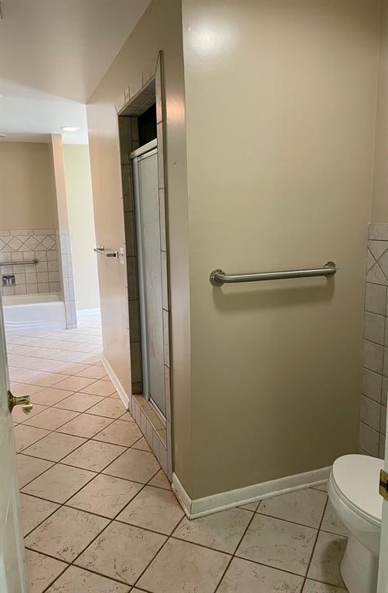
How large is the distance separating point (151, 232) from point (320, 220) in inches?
39.0

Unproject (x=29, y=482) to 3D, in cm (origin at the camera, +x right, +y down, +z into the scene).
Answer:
(-86, 97, 225)

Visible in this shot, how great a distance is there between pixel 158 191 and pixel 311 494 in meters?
1.70

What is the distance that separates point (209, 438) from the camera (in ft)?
6.25

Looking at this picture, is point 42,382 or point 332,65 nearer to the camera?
point 332,65

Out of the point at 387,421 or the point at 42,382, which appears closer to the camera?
the point at 387,421

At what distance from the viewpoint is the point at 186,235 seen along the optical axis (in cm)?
174

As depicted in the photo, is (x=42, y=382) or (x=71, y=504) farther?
(x=42, y=382)

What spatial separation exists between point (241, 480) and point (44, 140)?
15.7 feet

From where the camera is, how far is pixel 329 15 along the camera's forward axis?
179 centimetres

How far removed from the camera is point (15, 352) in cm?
454

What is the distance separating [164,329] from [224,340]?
14.6 inches

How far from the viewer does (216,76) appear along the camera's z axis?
65.8 inches

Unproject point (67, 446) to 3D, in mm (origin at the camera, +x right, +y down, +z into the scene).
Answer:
(-763, 908, 2600)

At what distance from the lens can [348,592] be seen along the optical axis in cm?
153

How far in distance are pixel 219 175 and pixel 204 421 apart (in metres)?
1.05

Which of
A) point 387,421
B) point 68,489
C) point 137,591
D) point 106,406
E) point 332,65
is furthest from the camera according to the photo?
point 106,406

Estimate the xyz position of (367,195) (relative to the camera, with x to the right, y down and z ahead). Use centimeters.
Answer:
(81, -47, 200)

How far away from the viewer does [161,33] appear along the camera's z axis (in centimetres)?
184

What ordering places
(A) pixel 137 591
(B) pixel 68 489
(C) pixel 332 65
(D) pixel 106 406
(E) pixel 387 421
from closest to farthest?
(E) pixel 387 421
(A) pixel 137 591
(C) pixel 332 65
(B) pixel 68 489
(D) pixel 106 406

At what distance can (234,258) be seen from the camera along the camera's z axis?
71.4 inches

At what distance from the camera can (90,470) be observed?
2338 millimetres

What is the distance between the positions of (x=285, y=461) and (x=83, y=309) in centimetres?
460
